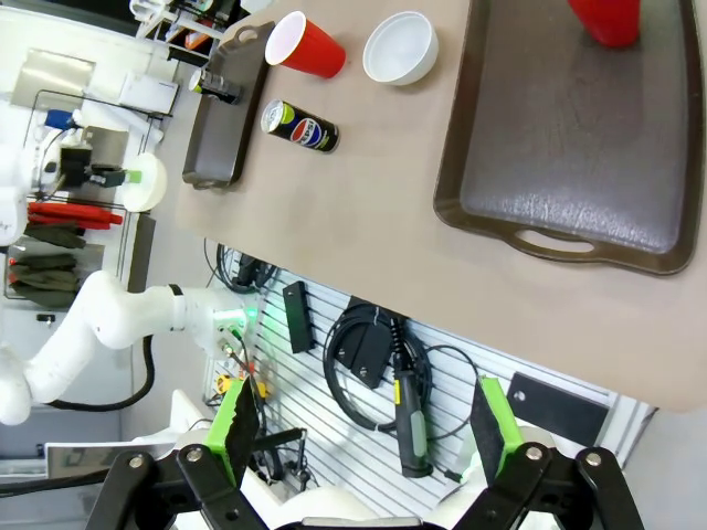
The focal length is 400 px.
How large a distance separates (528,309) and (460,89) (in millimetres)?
266

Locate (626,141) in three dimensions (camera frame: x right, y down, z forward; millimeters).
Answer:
(267, -132, 323)

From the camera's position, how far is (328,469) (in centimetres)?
77.6

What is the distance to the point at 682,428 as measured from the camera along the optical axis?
85.9cm

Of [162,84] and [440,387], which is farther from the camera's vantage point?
[162,84]

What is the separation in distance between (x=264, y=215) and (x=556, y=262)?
1.701 feet

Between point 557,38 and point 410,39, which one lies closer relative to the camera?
point 557,38

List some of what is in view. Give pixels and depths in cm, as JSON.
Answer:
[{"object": "slatted panel", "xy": [308, 394], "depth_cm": 82.6}]

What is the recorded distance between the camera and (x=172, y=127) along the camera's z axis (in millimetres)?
3385

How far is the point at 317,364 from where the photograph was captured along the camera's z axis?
812mm

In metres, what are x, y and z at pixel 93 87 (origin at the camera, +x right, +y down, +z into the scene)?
(-2.494, -1.747, 2.892)

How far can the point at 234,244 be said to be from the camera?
79.0cm

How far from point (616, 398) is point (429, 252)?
1.032 feet

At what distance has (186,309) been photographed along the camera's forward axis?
2.894 ft

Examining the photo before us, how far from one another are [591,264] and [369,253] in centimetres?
29.1

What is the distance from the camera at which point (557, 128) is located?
374mm

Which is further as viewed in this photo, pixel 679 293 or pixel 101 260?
pixel 101 260

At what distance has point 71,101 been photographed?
278.9 centimetres
